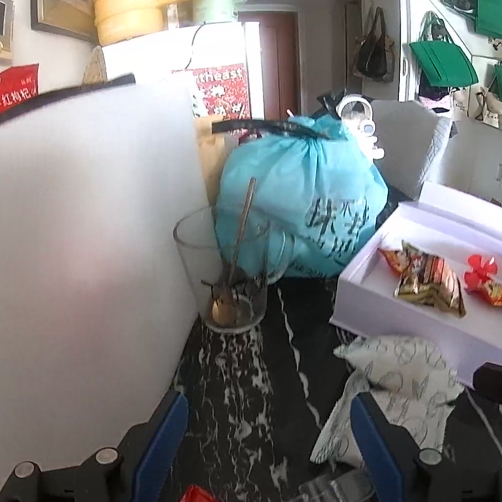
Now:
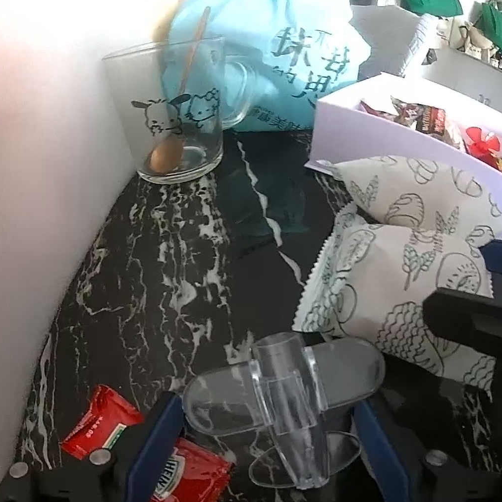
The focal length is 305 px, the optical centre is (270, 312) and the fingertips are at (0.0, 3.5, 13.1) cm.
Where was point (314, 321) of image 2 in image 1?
[322, 457]
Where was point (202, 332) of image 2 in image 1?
[256, 456]
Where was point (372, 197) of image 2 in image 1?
[369, 373]
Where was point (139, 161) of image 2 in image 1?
[201, 308]
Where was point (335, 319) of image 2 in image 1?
[334, 455]
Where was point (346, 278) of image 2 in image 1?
[343, 432]
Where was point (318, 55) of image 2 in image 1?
[342, 223]
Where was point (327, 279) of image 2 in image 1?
[334, 430]
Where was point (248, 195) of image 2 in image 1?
[286, 348]
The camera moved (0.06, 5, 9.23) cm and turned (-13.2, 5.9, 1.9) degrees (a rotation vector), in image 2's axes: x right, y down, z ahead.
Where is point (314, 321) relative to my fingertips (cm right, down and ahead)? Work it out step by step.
Same point in image 1: (322, 457)
Lens distortion: too large to triangulate
Depth by eye ~ 12.4 cm
Right of the camera = (x - centre x) * depth / focal length = (314 - 270) * 12.4 / 305 = 1.8 cm
Down from the camera = (y - centre y) * depth / focal length = (321 - 312) * 12.4 / 305 = 0.4 cm
From the fingertips = (right, down, depth) - fingertips = (1.8, 0.4, 12.4) - (0.0, 3.5, 13.1) = (1.8, -3.1, -0.7) cm
Between the fingers? no
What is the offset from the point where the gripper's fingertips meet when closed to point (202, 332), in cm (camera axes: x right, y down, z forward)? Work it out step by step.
Same point in image 1: (256, 456)
Lens distortion: too large to triangulate
Depth by eye ~ 14.2 cm
Right of the camera = (x - centre x) * depth / focal length = (202 - 270) * 14.2 / 305 = -3.2 cm
Down from the camera = (y - centre y) * depth / focal length = (332 - 312) * 14.2 / 305 = 0.9 cm
From the fingertips = (right, down, depth) - fingertips = (-3.2, 0.9, 14.2) - (0.0, 3.5, 13.1) = (-3.2, -2.6, 1.1) cm
Between the fingers? no
